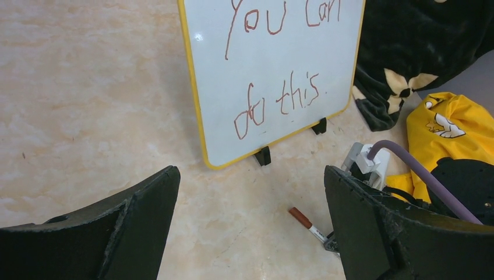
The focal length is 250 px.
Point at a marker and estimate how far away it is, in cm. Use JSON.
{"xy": [293, 211], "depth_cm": 40.3}
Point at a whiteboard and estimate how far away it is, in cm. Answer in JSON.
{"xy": [271, 49], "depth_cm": 35.1}
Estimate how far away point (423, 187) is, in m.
0.486
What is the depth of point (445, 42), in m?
0.527
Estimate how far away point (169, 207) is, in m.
0.131
